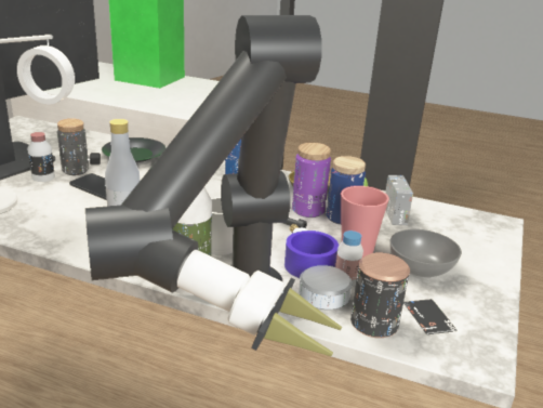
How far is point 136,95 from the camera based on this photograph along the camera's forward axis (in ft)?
7.638

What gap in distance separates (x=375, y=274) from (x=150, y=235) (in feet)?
1.187

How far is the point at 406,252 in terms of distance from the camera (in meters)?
1.103

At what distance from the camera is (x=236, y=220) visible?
85.8 centimetres

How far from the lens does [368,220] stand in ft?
3.451

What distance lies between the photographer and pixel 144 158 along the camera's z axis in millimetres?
1454

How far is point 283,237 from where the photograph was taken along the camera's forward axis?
1.151 metres

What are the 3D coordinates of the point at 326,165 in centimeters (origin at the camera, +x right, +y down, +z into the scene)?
(10.8, -7.6, 118.3)

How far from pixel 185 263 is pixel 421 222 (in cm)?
73.8

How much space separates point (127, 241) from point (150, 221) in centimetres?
3.3

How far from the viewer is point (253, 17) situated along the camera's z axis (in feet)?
2.301

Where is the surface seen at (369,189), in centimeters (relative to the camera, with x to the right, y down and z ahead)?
(18.2, -2.5, 110.9)

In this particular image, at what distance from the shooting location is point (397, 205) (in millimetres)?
1203

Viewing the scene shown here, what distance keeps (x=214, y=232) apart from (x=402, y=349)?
384mm

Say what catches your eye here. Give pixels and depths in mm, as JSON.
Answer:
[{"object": "bottle", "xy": [349, 254], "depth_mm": 982}, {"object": "can", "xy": [379, 294], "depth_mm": 853}]
